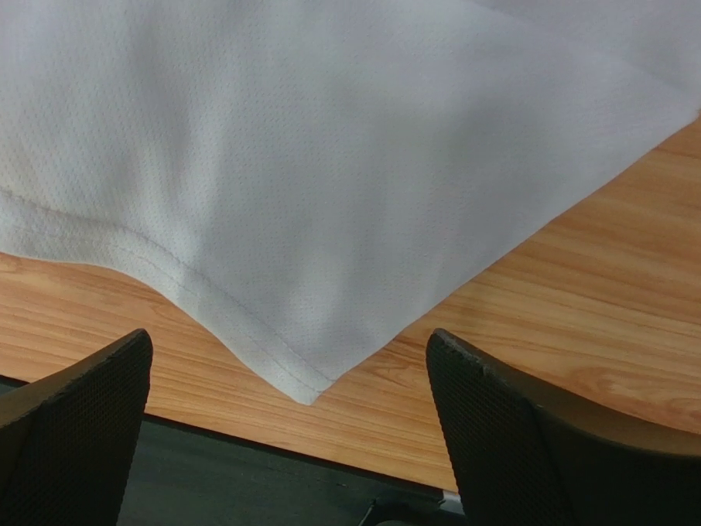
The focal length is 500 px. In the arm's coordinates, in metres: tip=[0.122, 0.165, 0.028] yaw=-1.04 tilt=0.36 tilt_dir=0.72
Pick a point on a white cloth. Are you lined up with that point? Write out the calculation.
White cloth: pixel (295, 155)
Spot straight below the gripper: (296, 300)
Offset right in the picture ≈ 0.000 m
Offset up in the picture ≈ 0.050 m
Picture right, in the arm's axes = (cos(yaw), sin(yaw)) = (cos(-1.04), sin(-1.04)) = (0.506, -0.862)
Picture up, in the arm's axes = (-sin(yaw), cos(yaw)) = (0.862, 0.506)
Move = offset right · picture right + offset up · picture up = 0.000 · (0.506, -0.862) + 0.050 · (0.862, 0.506) = (0.043, 0.025) m
Target = tip + move = (0.122, 0.165) + (0.043, 0.025) = (0.165, 0.190) m
Distance to move = √(0.043² + 0.025²) = 0.050 m
Lined up (within 0.02 m)? 0.050 ≥ 0.02, so no
